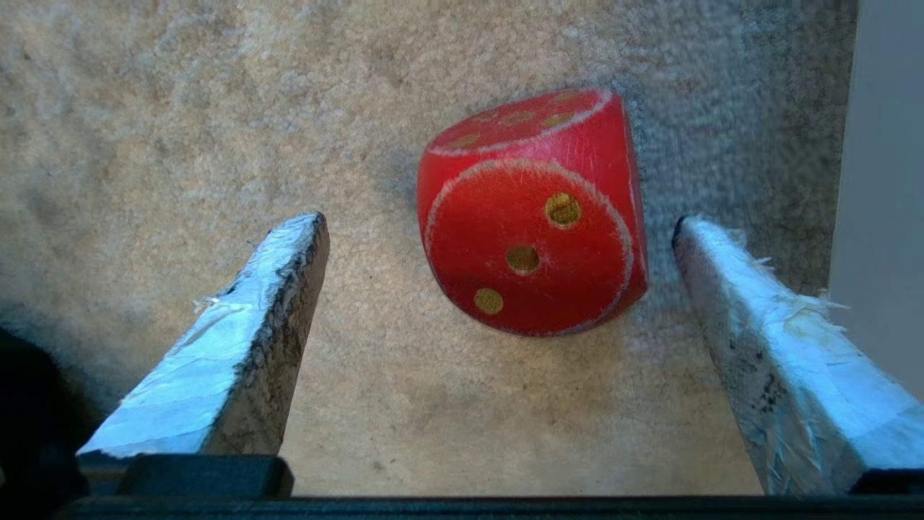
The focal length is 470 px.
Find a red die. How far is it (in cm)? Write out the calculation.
Location: (530, 199)
Edge pixels: (421, 237), (640, 198)
Apparent span = √((640 - 421)² + (237 - 198)²) = 222 px
True span ≈ 5.0 cm
Distance from the camera = focal length · true span / apparent span = 470 · 5.0 / 222 = 10.6 cm
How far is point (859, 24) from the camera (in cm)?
10.7
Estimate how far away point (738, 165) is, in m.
0.129
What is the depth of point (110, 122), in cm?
18.3
